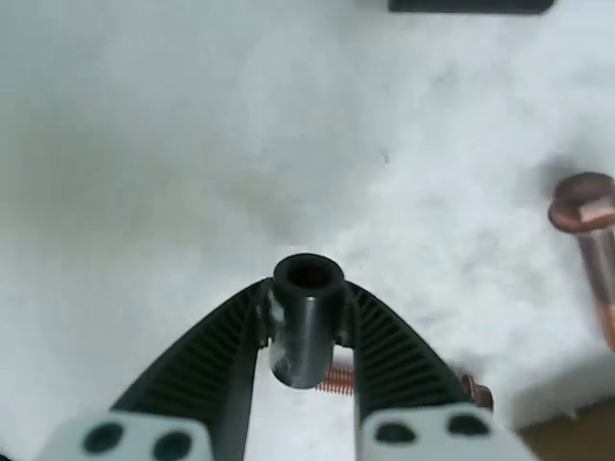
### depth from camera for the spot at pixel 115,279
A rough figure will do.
Close to 0.15 m.

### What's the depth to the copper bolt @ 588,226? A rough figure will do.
The depth is 0.11 m.

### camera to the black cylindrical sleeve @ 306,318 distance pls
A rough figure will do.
That's 0.11 m.

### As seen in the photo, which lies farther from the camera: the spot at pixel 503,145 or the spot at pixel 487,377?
The farther one is the spot at pixel 487,377.

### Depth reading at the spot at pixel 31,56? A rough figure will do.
Close to 0.11 m.

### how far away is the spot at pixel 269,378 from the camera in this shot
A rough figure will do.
Its depth is about 0.17 m.

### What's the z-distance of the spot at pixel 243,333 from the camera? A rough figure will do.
It's 0.11 m away.

